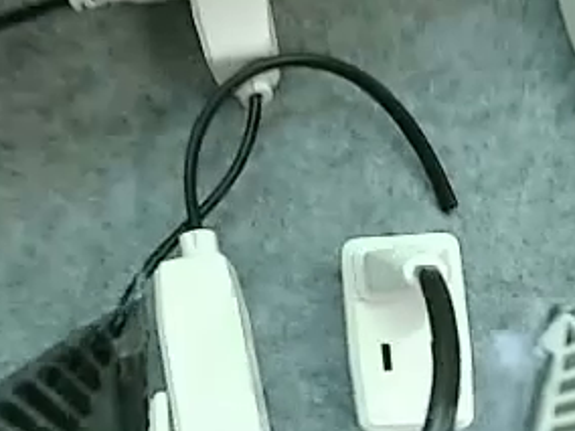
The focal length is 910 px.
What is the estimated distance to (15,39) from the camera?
289mm

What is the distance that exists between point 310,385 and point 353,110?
82 millimetres

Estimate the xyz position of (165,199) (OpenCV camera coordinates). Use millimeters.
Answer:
(-37, -5, 271)

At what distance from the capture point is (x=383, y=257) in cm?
22.8

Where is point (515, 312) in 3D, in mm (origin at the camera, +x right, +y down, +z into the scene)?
(61, 26, 255)

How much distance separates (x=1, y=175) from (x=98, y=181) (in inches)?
1.23

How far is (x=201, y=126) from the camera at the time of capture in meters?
0.262

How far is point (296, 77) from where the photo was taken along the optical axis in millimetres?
279

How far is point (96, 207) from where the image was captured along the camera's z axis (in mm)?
271

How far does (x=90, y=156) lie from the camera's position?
0.276 meters

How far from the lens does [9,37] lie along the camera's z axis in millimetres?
289

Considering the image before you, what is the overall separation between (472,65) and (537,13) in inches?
1.00

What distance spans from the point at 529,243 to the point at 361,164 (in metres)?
0.051

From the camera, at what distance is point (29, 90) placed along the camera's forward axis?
11.17 inches

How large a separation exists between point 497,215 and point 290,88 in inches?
2.79

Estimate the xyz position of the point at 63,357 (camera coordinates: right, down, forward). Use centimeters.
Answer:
(-2.8, 1.8, 11.2)

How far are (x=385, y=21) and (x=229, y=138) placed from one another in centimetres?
6.0

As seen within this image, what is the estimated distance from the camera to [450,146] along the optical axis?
0.270m
